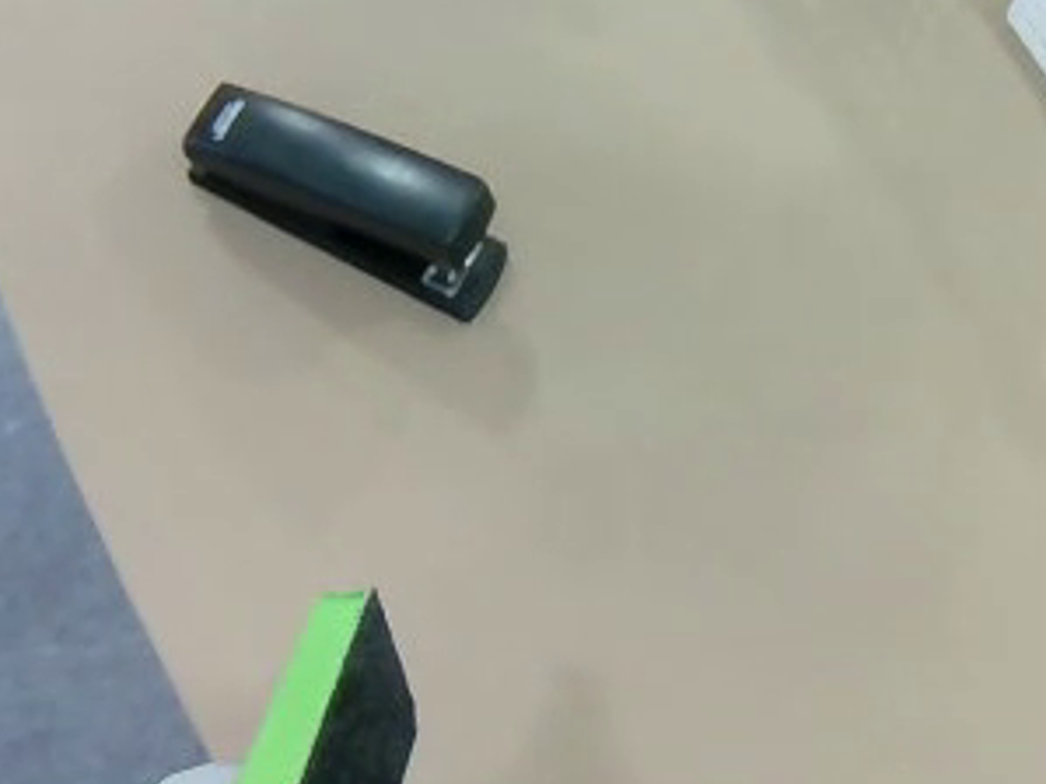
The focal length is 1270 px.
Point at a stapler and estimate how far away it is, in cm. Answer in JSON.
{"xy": [344, 201], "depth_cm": 40.6}
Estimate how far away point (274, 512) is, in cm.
41.9
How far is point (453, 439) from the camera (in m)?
0.44
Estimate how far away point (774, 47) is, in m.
0.52
